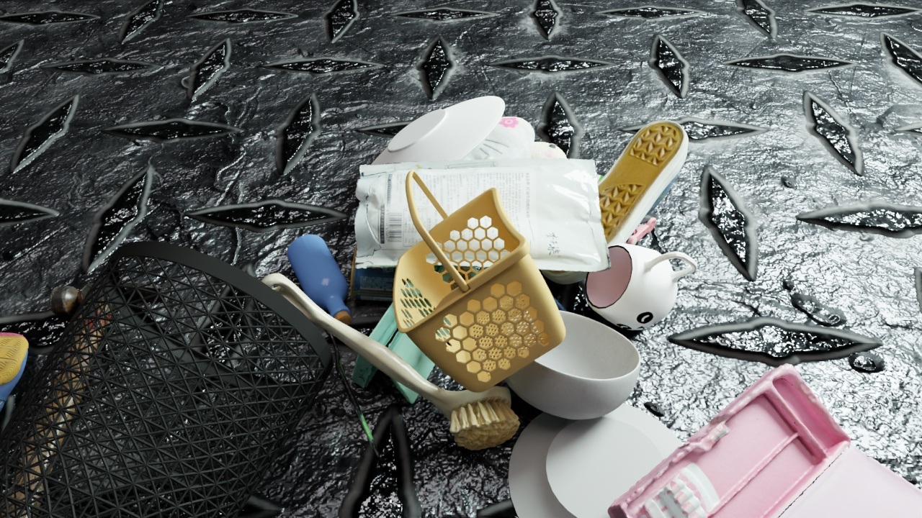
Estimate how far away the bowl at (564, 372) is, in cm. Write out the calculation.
Opposite edges: (611, 327), (543, 412)
Actual size ≈ 10.5 cm
Size in the image = √((611 - 543)² + (412 - 327)²) = 109 px
Focal length ≈ 660 px
Depth = focal length × actual size / size in the image = 660 × 10.5 / 109 = 63.6 cm
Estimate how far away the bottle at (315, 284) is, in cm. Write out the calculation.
Opposite edges: (299, 236), (347, 324)
Actual size ≈ 11.4 cm
Size in the image = √((347 - 299)² + (324 - 236)²) = 100 px
Depth = focal length × actual size / size in the image = 660 × 11.4 / 100 = 75.2 cm
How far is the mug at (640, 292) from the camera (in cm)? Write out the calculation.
Opposite edges: (676, 251), (627, 329)
Actual size ≈ 9.7 cm
Size in the image = √((676 - 627)² + (329 - 251)²) = 92 px
Depth = focal length × actual size / size in the image = 660 × 9.7 / 92 = 69.6 cm
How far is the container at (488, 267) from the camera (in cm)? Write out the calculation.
Opposite edges: (486, 190), (486, 390)
Actual size ≈ 17.8 cm
Size in the image = 390 - 190 = 200 px
Depth = focal length × actual size / size in the image = 660 × 17.8 / 200 = 58.7 cm
